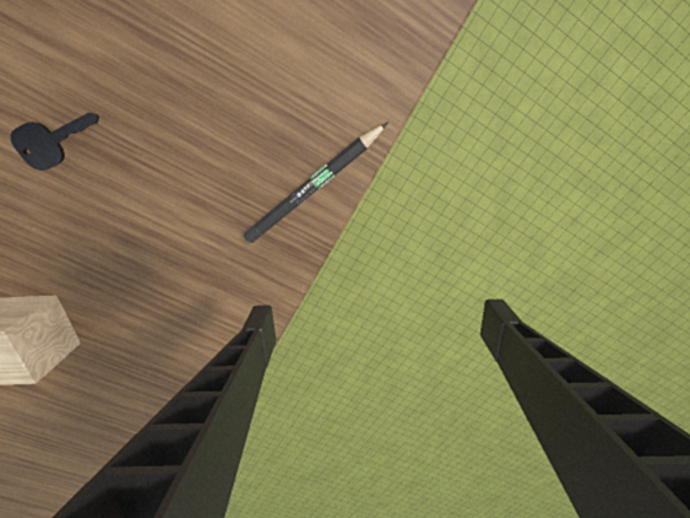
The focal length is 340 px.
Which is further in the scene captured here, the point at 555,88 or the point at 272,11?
the point at 555,88

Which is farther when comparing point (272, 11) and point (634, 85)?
point (634, 85)

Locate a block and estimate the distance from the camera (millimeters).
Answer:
[10,339], 212 millimeters

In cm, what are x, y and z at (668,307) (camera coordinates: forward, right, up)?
(109.2, 105.5, -15.8)

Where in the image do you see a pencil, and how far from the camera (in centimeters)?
[313, 184], 20.5 centimeters

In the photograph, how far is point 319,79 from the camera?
0.620 ft

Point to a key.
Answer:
[47, 140]

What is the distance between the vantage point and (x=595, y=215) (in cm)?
96.3

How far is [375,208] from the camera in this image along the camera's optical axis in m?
0.956

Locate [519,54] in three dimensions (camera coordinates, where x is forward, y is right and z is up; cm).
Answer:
(80.0, 40.6, 47.7)

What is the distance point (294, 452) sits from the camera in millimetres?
1402

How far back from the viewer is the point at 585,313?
110.3 centimetres

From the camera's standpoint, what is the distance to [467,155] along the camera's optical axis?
0.895 m

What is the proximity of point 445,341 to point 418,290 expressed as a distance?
0.767 ft

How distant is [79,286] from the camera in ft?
0.804

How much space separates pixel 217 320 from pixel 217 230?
7.4 centimetres

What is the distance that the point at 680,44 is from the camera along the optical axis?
0.790m

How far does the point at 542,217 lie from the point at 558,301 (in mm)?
306

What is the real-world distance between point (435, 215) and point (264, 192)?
0.815 meters
